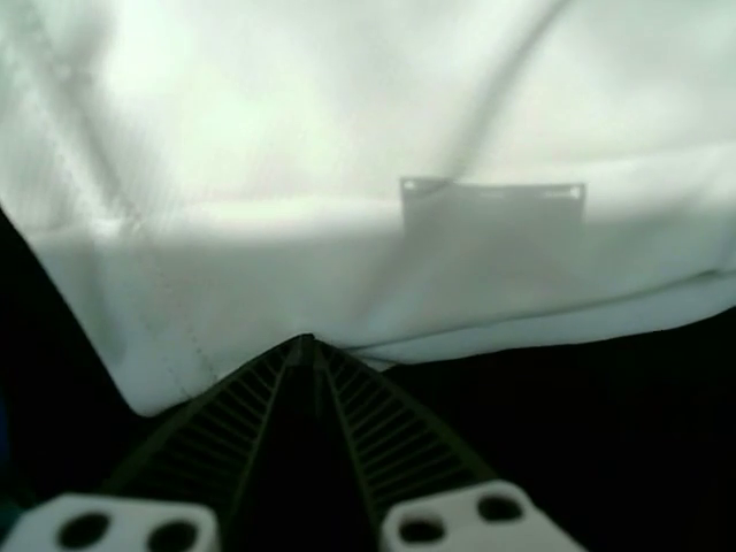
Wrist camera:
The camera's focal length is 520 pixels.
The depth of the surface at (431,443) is 11cm.
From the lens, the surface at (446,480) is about 10cm away.
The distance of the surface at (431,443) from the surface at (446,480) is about 1cm.
